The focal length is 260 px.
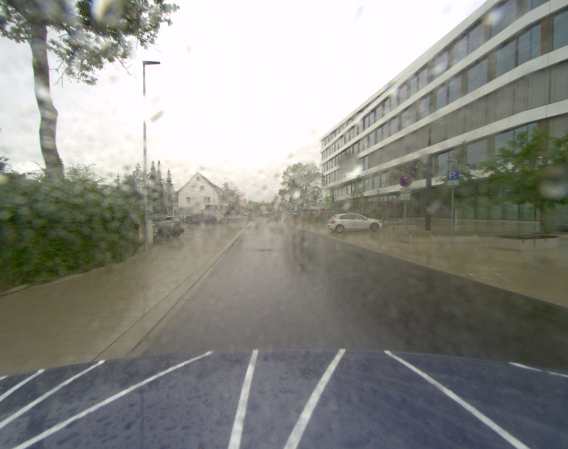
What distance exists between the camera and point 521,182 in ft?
51.3

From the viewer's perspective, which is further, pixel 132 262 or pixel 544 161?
pixel 544 161

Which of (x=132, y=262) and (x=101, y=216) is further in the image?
(x=132, y=262)

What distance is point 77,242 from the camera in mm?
6476

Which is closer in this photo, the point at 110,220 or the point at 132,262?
the point at 110,220

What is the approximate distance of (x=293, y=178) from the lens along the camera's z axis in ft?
197

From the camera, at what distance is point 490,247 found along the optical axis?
42.1 feet

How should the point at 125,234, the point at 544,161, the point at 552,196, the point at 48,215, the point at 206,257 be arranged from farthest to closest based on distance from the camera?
1. the point at 544,161
2. the point at 552,196
3. the point at 206,257
4. the point at 125,234
5. the point at 48,215

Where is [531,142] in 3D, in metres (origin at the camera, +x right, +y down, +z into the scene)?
(12.93, -4.33, 15.10)

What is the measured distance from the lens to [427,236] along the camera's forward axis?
1260 cm

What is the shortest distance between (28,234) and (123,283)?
7.30 feet

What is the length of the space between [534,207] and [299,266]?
14999 mm

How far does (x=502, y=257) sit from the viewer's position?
10393 millimetres

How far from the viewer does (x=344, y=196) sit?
7348 cm

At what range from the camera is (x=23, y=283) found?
4.92m

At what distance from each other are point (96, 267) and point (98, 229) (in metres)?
1.23

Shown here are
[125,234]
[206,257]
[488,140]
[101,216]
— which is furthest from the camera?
[488,140]

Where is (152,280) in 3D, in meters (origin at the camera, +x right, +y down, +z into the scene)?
(-3.41, 1.45, 6.32)

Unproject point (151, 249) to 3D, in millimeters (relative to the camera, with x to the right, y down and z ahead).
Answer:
(-6237, 1173, 11362)

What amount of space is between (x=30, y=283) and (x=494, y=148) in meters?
36.5

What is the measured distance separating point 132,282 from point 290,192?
193 ft

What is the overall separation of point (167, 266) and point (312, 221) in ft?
103

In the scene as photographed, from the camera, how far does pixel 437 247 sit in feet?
41.1
